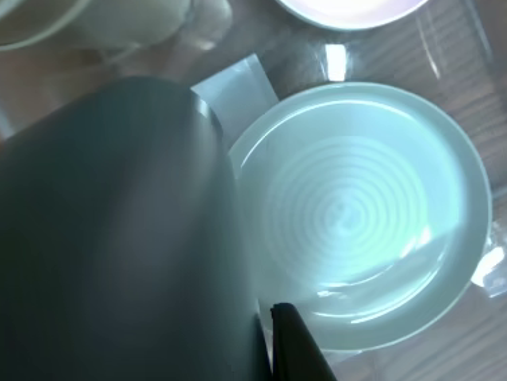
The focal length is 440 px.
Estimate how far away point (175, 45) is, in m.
0.30
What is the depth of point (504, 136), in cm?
31.3
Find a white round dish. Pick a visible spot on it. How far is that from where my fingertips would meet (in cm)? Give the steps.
Where the fingertips would meet: at (262, 319), depth ≈ 9.5 cm
White round dish: at (365, 197), depth ≈ 30.5 cm
Forward = object depth − fingertip depth = 30.5 − 9.5 = 21.0 cm
Right of the fingertips ≈ 6.9 cm
Down from the fingertips ≈ -1.1 cm
Straight-line distance = √(forward² + right² + down²) = √(21.0² + 6.9² + (-1.1)²) = 22.1 cm
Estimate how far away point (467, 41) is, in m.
0.30
